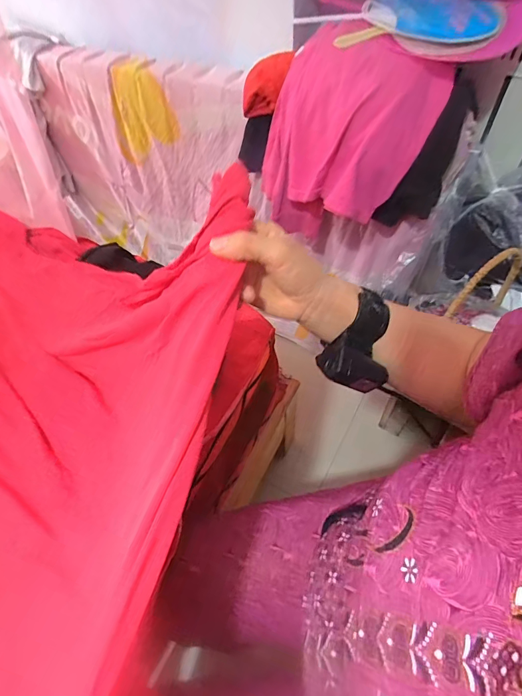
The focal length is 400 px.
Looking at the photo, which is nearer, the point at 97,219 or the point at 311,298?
the point at 311,298

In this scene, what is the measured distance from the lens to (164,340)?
1.226 feet

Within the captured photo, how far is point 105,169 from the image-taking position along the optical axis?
42.70 inches

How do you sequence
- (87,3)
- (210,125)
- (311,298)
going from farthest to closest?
(87,3), (210,125), (311,298)

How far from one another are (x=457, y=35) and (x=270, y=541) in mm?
787

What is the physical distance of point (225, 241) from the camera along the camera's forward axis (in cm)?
32.4

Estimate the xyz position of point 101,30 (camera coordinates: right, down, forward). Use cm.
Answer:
(-45.9, -91.5, 116.4)

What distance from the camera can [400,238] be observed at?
83.7 cm

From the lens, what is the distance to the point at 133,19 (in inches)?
42.81

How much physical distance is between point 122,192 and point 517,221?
956 millimetres

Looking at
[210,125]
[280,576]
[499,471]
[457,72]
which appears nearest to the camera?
[499,471]

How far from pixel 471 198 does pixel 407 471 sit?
639mm

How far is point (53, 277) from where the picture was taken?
0.540m

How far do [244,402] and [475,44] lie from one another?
0.646 m

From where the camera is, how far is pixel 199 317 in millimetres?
346

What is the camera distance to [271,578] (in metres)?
0.482

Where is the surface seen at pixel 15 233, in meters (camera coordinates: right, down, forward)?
(-0.365, -0.170, 0.600)

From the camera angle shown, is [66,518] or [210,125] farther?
[210,125]

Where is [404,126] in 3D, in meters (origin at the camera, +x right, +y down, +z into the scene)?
(0.241, -0.374, 0.680)

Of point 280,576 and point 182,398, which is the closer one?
point 182,398

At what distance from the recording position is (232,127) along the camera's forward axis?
2.640ft

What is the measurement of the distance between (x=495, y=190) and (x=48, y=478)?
87.2 centimetres

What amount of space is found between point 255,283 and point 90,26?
4.115 ft
